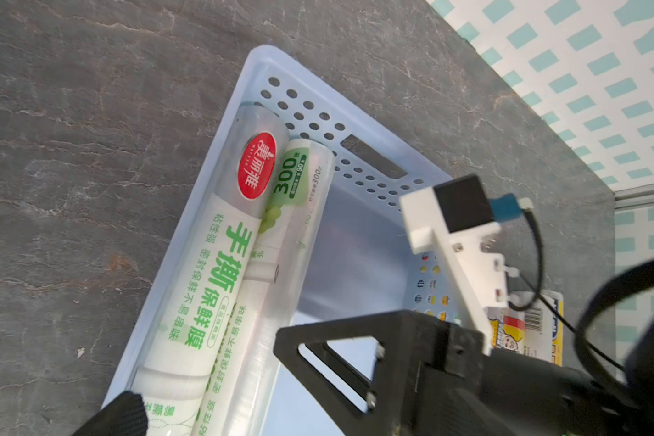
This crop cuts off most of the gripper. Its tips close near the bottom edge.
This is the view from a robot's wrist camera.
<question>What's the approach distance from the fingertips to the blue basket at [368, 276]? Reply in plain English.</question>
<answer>The fingertips would draw level with the blue basket at [368, 276] after a forward move of 19.8 cm.</answer>
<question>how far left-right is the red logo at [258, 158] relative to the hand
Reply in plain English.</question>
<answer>For the fingers to line up with the red logo at [258, 158], the hand should shift 2.2 cm to the left.</answer>
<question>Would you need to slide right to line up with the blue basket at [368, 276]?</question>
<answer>Yes.</answer>
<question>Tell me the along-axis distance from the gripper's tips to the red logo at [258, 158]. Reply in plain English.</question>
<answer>To be level with the red logo at [258, 158], the gripper must still advance 16.5 cm.</answer>
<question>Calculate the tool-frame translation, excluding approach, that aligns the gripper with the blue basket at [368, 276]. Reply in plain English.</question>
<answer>Aligning the claw with the blue basket at [368, 276] in the tool frame takes 8.1 cm to the right and 8.5 cm down.</answer>
